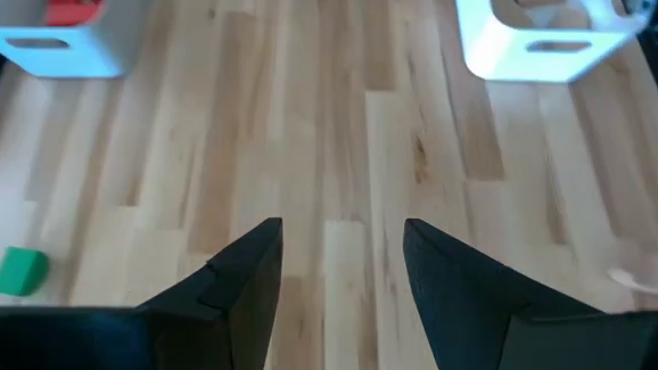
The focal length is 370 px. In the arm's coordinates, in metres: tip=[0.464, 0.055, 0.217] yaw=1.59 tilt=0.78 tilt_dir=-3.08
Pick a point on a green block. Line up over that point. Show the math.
Green block: pixel (21, 276)
Where the gripper would land: (339, 307)
Error right in the picture ≈ -0.271 m
Error up in the picture ≈ 0.023 m
Picture right, in the arm's axes = (cos(yaw), sin(yaw)) = (cos(1.59), sin(1.59)) = (-0.019, 1.000)
Picture up, in the arm's axes = (-sin(yaw), cos(yaw)) = (-1.000, -0.019)
Move = error right × picture right + error up × picture up = -0.271 × (-0.019, 1.000) + 0.023 × (-1.000, -0.019) = (-0.018, -0.271) m
New position = tip + move = (0.464, 0.055) + (-0.018, -0.271) = (0.446, -0.216) m
Length of the move = √((-0.018)² + (-0.271)²) = 0.272 m
Lined up before moving (within 0.02 m)? 0.272 ≥ 0.02, so no
